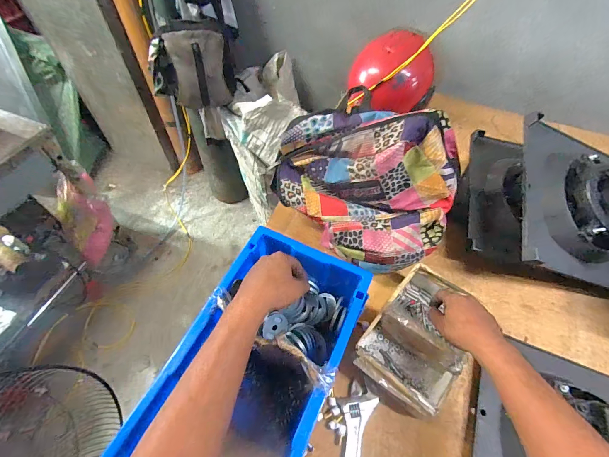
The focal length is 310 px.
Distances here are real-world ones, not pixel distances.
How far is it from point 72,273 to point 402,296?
139.5cm

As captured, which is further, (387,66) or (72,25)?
(72,25)

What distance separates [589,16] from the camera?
2.735ft

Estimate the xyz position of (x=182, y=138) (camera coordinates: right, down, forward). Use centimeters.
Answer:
(-60.7, -44.6, 151.7)

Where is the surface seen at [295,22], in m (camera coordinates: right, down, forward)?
(-0.032, -0.741, 1.096)

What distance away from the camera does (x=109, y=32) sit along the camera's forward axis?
124.5 centimetres

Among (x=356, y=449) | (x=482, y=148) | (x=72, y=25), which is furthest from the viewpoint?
(x=72, y=25)

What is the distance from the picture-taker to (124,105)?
1544 mm

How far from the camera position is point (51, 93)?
1533 millimetres

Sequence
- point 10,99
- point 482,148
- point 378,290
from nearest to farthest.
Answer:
point 378,290
point 482,148
point 10,99

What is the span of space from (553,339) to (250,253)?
0.60 m

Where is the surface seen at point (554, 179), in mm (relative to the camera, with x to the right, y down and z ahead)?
(467, -92, 569)

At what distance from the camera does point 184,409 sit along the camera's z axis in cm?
30.7

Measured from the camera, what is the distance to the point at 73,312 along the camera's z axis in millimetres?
1321

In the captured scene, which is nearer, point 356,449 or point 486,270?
point 356,449

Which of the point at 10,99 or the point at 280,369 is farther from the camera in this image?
the point at 10,99

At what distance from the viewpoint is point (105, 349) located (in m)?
1.34

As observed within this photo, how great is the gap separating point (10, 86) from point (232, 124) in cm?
112.7

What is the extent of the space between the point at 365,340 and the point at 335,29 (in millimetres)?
1057

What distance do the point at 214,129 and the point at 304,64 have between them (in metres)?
0.45

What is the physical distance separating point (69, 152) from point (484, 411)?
209.0 cm

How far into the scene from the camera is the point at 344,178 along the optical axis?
571 millimetres

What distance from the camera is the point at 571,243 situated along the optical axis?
0.55 meters
